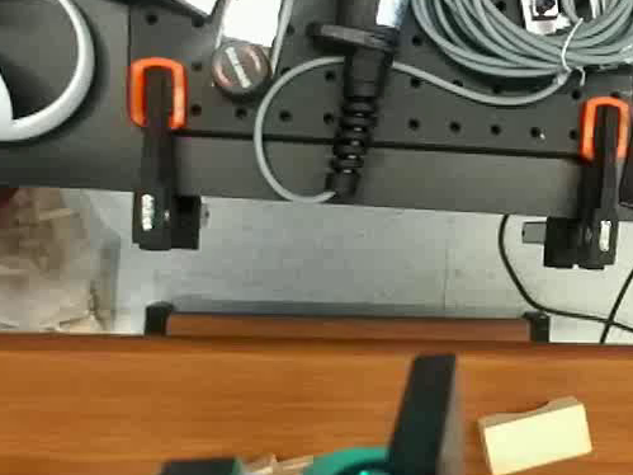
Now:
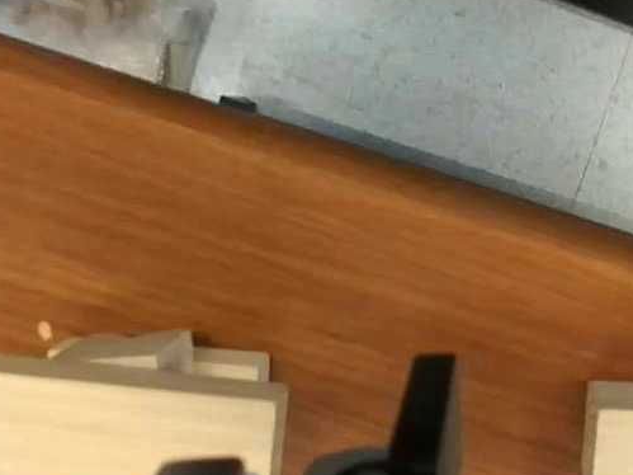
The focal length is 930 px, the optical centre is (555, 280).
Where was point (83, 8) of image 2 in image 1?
[22, 272]
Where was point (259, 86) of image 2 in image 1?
[172, 290]
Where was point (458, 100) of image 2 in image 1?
[332, 256]
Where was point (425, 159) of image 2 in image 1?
[319, 307]
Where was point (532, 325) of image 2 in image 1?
hidden
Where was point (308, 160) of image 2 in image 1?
[306, 351]
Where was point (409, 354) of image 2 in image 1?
[383, 432]
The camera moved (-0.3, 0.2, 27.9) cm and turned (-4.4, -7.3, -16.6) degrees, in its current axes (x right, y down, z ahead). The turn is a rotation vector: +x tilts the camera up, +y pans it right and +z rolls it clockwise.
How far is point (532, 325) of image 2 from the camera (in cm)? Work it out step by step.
Match in image 1: hidden, so can't triangulate
Depth by eye ≈ 28.5 cm
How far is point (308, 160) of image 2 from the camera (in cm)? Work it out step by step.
Match in image 1: (306, 351)
Lens distortion: small
Without the rotation = (306, 351) rotated by (4.4, 7.3, 16.6) degrees = (429, 224)
Shift in x = 429 - 308 = 121 px
Pixels from centre = 429 - 555 = -126 px
Depth = (focal length * move right - pixels from centre * move ahead) / shift = (930 * (-0.3) - (-126) * 27.9) / 121 = (-279 - (-3515.4)) / 121 = 3236.4 / 121 = 26.7 cm
